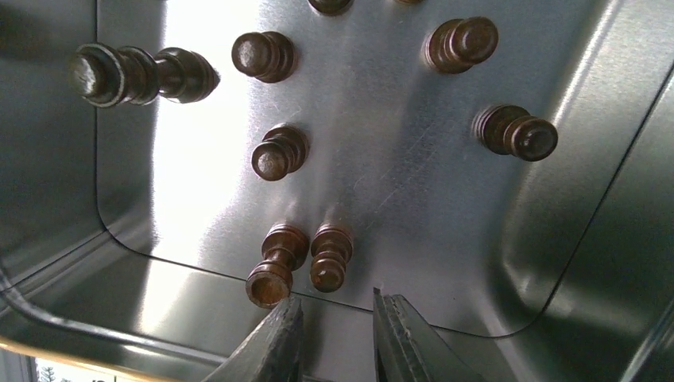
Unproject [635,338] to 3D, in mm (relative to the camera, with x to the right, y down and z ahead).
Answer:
(84, 41, 96)

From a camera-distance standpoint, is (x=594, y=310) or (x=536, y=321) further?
(x=536, y=321)

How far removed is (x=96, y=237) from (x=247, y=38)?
10.0 cm

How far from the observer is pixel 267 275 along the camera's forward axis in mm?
106

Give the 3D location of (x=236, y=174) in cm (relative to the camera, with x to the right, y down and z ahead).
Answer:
(-3.8, -0.7, 12.6)

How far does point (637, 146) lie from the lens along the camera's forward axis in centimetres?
11.3

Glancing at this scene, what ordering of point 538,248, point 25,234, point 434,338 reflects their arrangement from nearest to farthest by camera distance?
1. point 434,338
2. point 25,234
3. point 538,248

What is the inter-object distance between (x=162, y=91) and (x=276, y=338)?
74 millimetres

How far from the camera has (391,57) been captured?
0.358 feet

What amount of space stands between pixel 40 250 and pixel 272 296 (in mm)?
74

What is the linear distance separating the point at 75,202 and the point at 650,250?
0.19m

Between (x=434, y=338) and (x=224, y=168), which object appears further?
(x=224, y=168)

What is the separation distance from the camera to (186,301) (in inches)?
4.73

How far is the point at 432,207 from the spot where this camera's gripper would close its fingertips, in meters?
0.05

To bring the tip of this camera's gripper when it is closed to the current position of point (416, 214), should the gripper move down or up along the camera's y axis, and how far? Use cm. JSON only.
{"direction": "up", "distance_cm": 2.6}

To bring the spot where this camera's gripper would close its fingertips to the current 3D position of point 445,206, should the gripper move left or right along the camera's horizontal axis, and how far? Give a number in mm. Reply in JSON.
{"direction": "right", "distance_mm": 37}

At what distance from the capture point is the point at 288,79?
0.372 feet

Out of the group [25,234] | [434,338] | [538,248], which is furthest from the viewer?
[538,248]

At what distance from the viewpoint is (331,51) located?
0.11 metres

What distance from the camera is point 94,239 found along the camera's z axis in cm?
13.0

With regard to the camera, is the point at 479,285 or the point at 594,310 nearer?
the point at 594,310

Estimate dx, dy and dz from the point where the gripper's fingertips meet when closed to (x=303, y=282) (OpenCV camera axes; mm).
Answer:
(-16, 2, 43)

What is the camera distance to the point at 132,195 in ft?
0.43

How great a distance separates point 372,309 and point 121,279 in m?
0.10

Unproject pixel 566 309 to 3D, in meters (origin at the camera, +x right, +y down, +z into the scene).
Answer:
(0.084, 0.043, 0.125)

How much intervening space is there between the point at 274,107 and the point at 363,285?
76 millimetres

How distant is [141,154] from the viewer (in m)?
0.12
